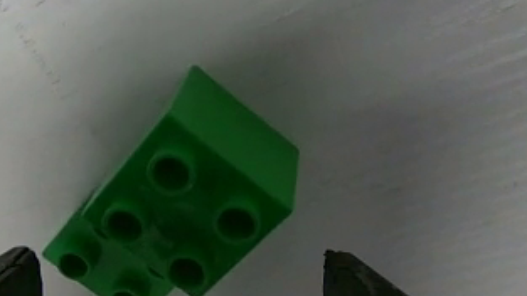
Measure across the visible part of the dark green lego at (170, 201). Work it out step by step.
Physical span ≈ 3.1 cm
Opposite edges: (123, 164), (241, 258)
Span in pixels = √((241 - 123)² + (258 - 164)²) = 151 px
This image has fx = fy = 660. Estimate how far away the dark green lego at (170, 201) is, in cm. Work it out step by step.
Depth = focal length × physical span / span in pixels = 660 × 3.1 / 151 = 13.5 cm
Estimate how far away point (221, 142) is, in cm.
12.9
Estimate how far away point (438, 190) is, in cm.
15.2
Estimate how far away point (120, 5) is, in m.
0.144
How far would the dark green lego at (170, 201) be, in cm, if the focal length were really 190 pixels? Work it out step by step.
Depth = focal length × physical span / span in pixels = 190 × 3.1 / 151 = 3.9 cm
